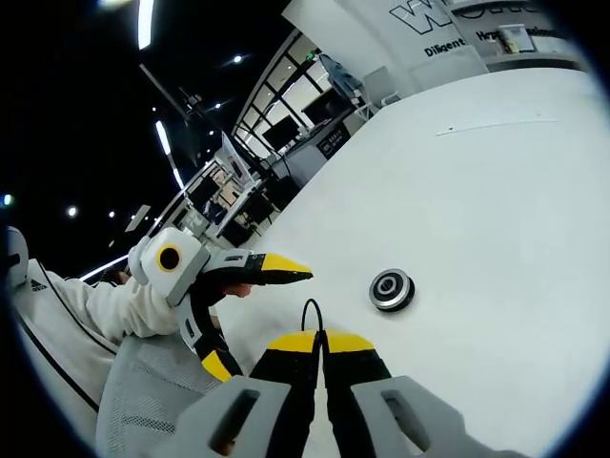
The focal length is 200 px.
Q1. nearer the camera? the spot at (182, 218) or the spot at (241, 239)
A1. the spot at (241, 239)

Q2. nearer the camera? the spot at (155, 225) or the spot at (297, 69)
A2. the spot at (297, 69)

Q3. nearer the camera? the spot at (272, 113) or the spot at (320, 118)
A3. the spot at (320, 118)

Q4. Does the spot at (378, 182) fall at a range of less than 20 centimetres from the camera? Answer yes or no.
A4. no

Q5. Tell me the distance between the spot at (182, 218) and the spot at (241, 239). No need to be exact.
A5. 242 centimetres

